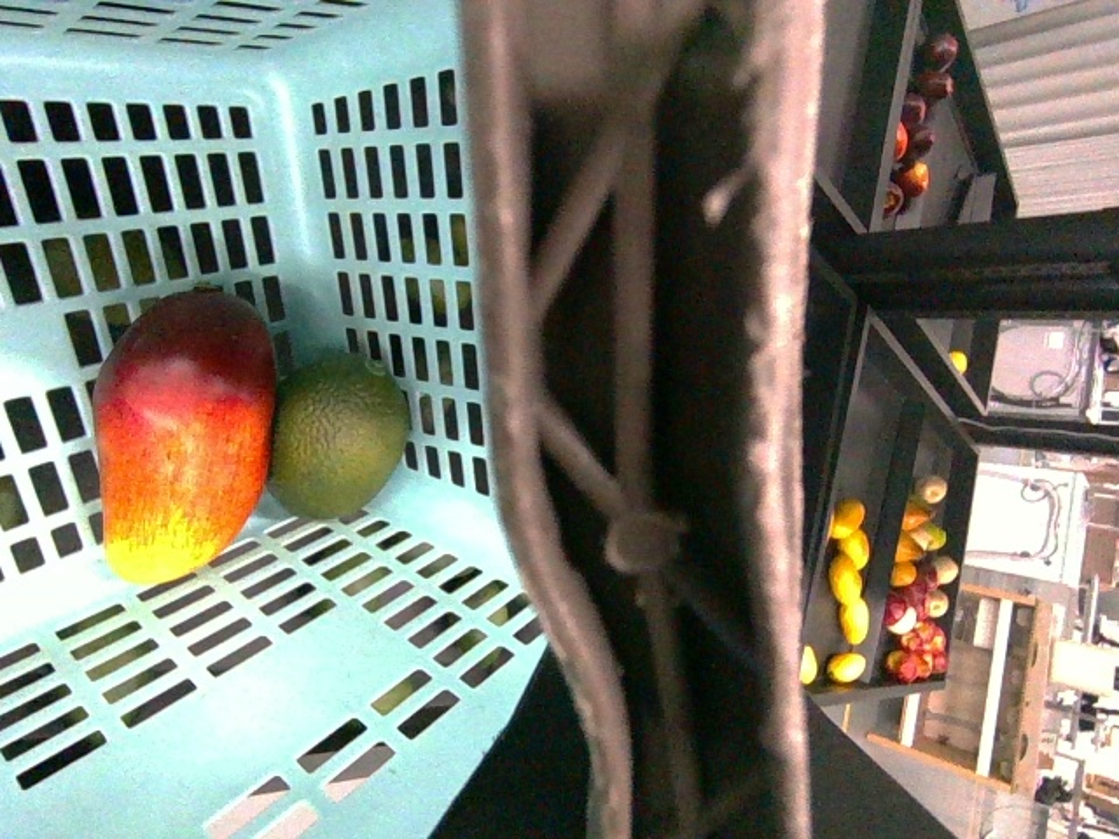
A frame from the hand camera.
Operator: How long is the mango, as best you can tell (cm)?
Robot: 10.6
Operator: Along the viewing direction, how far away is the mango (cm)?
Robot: 23.4
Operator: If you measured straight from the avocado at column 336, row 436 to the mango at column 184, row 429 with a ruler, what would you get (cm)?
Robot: 6.0
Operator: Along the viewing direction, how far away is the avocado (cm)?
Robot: 28.2
